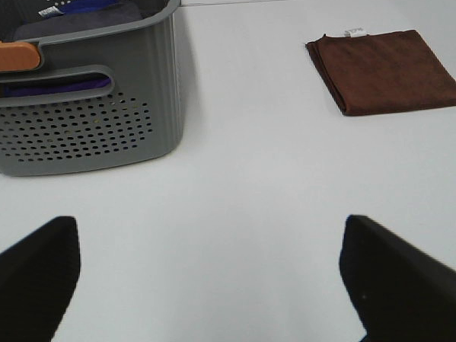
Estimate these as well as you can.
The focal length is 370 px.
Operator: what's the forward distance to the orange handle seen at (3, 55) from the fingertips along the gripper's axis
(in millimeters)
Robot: 193 millimeters
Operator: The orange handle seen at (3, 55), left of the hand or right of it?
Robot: left
